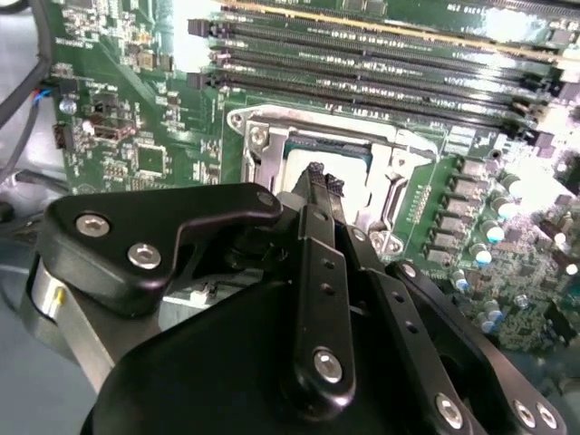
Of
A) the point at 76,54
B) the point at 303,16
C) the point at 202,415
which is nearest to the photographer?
the point at 202,415

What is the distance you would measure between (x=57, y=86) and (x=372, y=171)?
0.157 metres

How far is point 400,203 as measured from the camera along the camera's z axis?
0.184 meters

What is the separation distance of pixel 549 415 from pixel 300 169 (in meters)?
0.130

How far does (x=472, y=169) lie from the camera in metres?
0.168

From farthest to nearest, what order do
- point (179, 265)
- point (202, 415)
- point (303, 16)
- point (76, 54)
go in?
point (76, 54), point (303, 16), point (179, 265), point (202, 415)

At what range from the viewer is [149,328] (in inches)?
2.79

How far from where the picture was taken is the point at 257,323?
0.075m

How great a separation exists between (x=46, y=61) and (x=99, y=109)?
0.091 ft

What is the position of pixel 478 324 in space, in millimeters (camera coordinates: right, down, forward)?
(114, 66, 215)

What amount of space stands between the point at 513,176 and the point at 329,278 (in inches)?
5.30

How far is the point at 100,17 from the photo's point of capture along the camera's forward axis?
0.161 metres

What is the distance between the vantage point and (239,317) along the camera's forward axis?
0.074 metres

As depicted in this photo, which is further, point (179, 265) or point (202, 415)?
point (179, 265)

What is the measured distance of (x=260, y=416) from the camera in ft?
0.188

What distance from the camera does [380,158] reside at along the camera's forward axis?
17.1 cm

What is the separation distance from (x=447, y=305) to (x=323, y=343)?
5.9 centimetres

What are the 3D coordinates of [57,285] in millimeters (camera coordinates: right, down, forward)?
(-46, 14, 71)

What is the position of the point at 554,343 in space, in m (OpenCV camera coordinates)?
(0.162, 0.078, 0.217)

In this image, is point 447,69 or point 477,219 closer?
point 447,69

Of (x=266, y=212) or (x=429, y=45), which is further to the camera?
(x=429, y=45)

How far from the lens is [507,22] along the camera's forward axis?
0.143 metres

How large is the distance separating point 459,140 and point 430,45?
46mm
